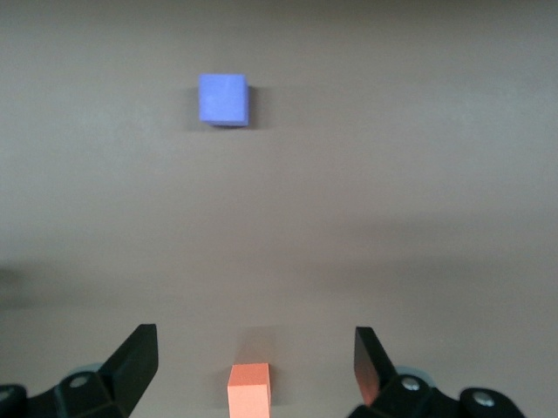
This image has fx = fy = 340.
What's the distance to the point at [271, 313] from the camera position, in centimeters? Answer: The depth is 55.4 cm.
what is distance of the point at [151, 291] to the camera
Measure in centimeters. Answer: I'd say 54.6 cm.
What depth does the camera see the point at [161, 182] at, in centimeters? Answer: Estimated at 52.2 cm.
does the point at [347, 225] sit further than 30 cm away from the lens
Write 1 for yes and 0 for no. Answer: 1
